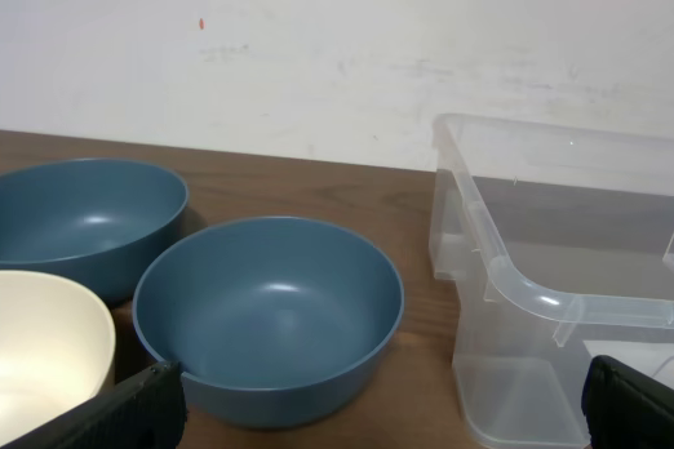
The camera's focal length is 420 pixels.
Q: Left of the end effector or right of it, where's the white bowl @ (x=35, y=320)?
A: left
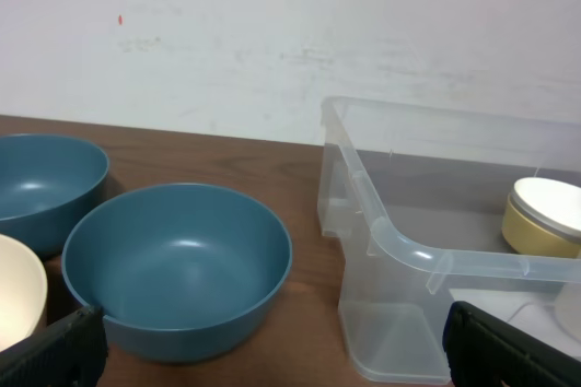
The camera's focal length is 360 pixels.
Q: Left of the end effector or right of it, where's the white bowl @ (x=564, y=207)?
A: right
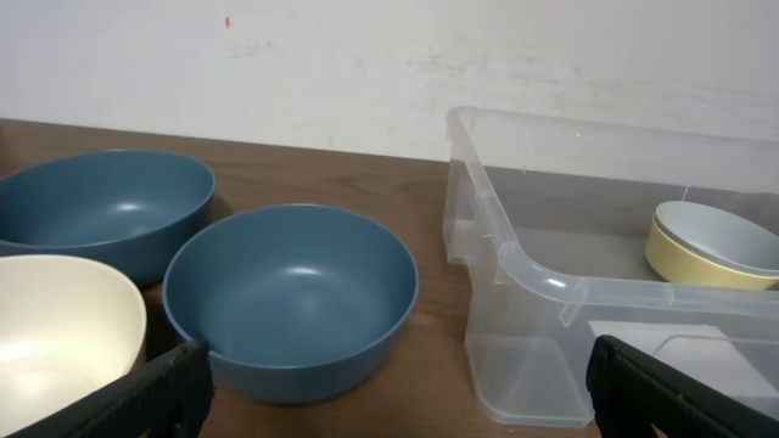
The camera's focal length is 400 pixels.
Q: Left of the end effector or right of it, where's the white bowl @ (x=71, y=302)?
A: left
